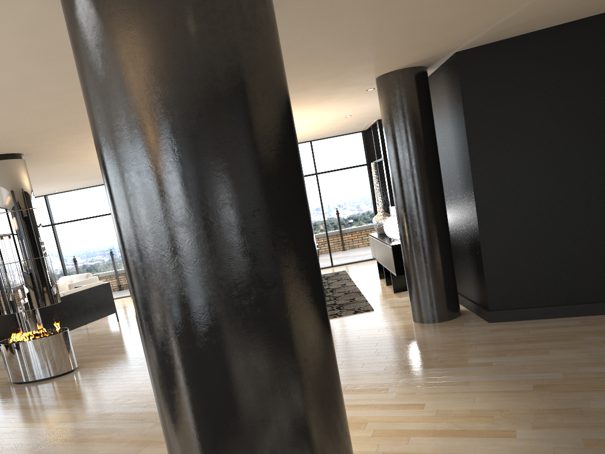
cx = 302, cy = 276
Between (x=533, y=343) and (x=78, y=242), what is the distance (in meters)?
10.9

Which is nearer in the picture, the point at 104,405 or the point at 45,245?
the point at 104,405

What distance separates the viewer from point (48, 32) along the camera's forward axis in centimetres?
278

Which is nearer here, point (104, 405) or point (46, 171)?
point (104, 405)

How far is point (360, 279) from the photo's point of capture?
9.35 metres

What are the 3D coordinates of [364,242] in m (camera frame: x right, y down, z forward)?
(1.36, -0.75, 11.36)

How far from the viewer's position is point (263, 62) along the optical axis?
2.18 metres

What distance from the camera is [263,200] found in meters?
2.18

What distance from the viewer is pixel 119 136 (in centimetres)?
204

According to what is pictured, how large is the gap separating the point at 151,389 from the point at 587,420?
12.9 feet

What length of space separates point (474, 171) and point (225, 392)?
3971 mm

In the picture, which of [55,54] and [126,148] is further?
[55,54]

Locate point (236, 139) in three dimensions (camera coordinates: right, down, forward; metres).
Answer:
(-0.27, -0.56, 2.10)

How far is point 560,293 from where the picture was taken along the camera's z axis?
204 inches

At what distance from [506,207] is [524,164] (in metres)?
0.44

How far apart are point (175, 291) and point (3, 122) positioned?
3.52 meters

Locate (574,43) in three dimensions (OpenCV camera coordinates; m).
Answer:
(2.45, -2.10, 4.69)

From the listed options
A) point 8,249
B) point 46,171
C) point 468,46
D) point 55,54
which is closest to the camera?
point 55,54

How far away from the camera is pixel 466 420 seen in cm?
347

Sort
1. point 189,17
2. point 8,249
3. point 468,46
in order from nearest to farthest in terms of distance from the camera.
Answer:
point 189,17 → point 468,46 → point 8,249

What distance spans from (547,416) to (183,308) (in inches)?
98.2

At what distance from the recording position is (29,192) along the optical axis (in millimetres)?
6270

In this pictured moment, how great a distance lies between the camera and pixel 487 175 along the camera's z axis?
5.18 meters
